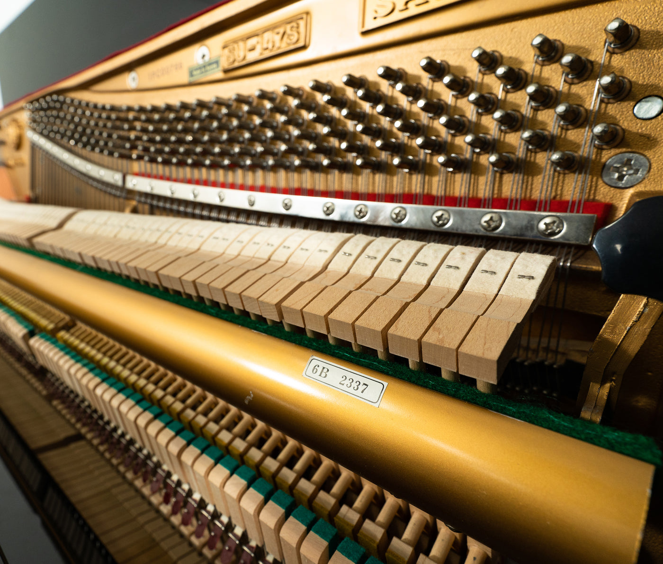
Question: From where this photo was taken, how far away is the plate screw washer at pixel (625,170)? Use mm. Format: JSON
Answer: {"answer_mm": 162}

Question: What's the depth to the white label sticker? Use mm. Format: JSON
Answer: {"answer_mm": 159}

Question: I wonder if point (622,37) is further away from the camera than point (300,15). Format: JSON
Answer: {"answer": false}

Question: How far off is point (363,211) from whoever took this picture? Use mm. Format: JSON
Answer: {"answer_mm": 225}

